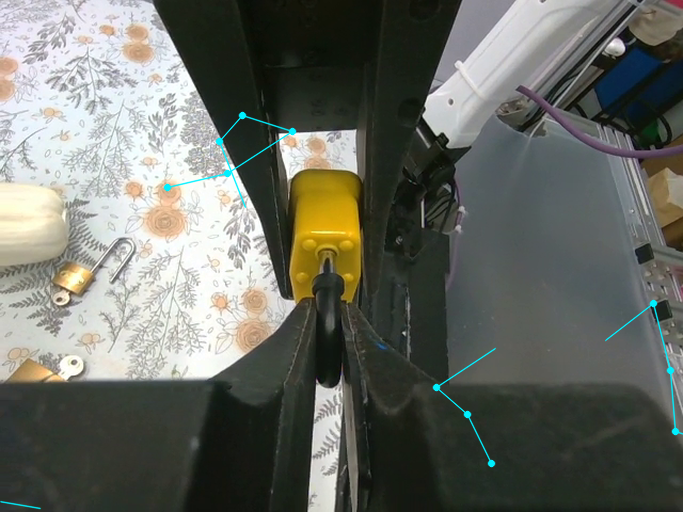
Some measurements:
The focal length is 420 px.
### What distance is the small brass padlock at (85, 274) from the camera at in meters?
0.43 m

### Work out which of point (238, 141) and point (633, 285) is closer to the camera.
point (238, 141)

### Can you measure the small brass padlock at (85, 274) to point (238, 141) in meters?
0.37 m

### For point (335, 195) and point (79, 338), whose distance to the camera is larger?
point (79, 338)

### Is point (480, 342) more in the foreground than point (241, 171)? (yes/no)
no

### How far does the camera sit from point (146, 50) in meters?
0.59 m

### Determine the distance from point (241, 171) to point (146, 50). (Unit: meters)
0.57 m

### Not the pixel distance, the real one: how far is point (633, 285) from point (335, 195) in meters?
0.73 m

